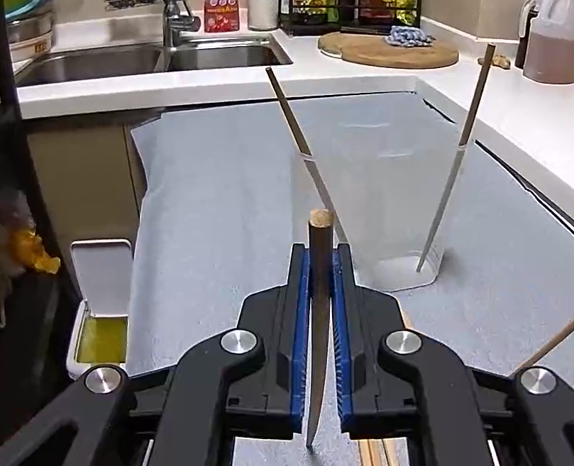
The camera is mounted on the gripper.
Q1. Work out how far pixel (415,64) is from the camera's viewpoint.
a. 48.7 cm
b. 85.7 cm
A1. b.

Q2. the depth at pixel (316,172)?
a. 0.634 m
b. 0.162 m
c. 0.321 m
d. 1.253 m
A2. c.

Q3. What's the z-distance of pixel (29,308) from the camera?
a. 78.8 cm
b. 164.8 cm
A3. a.

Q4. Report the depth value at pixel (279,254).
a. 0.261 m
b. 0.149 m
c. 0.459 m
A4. c.

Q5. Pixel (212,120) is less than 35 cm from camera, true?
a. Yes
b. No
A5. b.

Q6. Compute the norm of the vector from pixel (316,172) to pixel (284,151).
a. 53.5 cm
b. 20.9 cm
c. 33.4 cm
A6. c.

